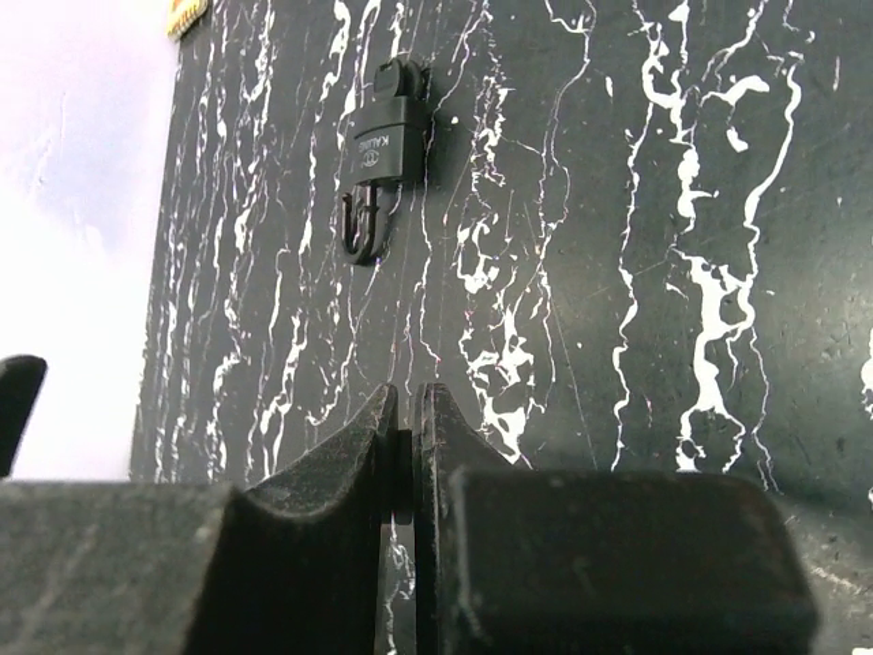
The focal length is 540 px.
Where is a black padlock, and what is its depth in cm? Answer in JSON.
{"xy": [392, 123], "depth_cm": 32.3}
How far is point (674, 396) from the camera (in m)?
0.222
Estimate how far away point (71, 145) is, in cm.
65.1
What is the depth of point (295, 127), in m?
0.466
